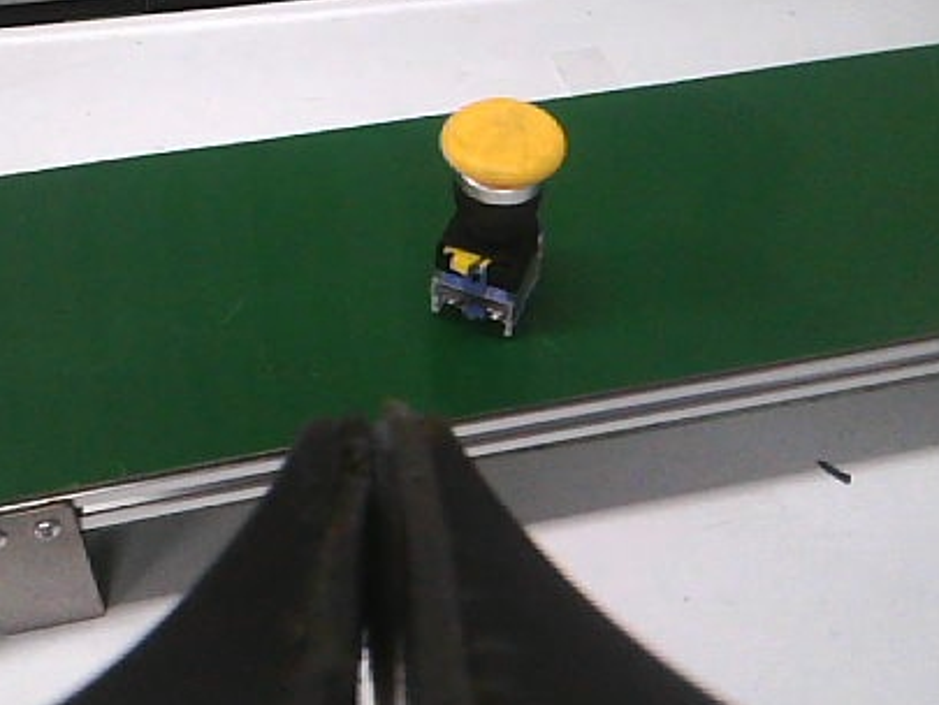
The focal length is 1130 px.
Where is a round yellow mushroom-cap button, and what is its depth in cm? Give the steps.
Position in the image: (499, 142)
Endpoints: (441, 143), (566, 143)
Apparent span = 566 - 441 = 125 px
Physical span: about 3.8 cm
Depth = focal length * physical span / apparent span = 1130 * 3.8 / 125 = 34.4 cm
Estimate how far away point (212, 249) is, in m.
0.413
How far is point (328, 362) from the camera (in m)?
0.375
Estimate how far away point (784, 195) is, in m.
0.432
